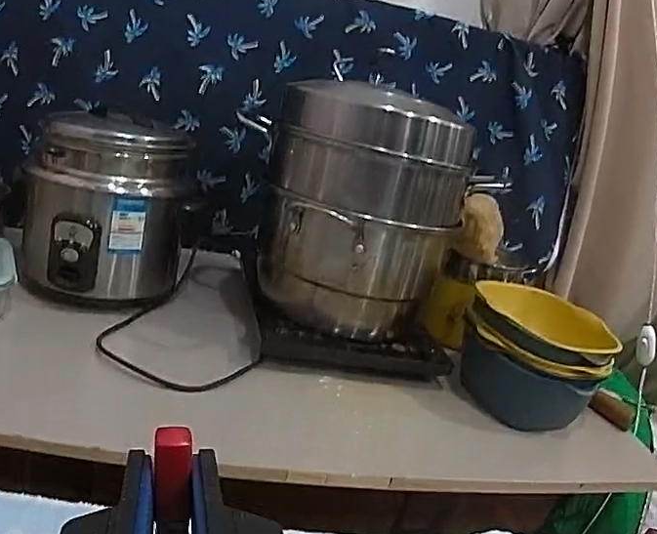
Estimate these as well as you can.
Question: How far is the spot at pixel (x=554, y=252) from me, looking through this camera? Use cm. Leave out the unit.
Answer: 111.0

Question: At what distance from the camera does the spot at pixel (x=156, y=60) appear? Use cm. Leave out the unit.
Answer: 96.2

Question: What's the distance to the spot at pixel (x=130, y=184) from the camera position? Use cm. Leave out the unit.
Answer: 75.8

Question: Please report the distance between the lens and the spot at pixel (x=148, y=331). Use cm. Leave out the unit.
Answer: 77.9

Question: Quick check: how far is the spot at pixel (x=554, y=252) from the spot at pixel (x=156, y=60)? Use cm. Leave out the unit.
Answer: 80.7

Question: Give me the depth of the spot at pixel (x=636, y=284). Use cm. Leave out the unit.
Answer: 113.1

